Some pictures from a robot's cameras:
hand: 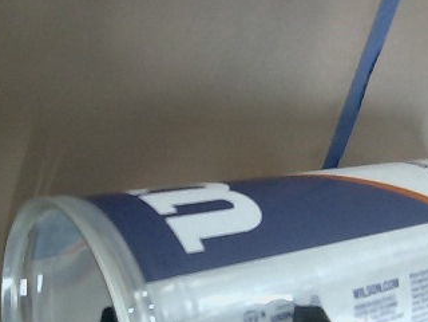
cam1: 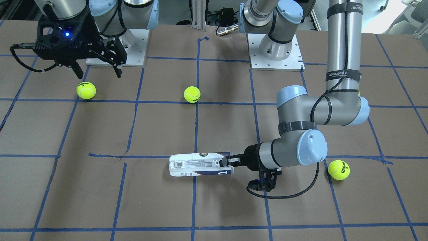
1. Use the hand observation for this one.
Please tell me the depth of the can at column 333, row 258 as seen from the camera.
179 mm.
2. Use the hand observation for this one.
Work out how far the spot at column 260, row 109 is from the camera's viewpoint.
223 mm.
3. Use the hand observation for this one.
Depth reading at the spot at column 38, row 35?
164 mm.
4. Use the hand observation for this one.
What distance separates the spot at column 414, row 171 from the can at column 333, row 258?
75 mm.
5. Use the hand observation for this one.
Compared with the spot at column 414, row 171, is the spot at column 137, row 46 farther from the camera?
Nope.
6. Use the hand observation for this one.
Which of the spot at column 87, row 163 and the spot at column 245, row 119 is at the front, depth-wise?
The spot at column 87, row 163.
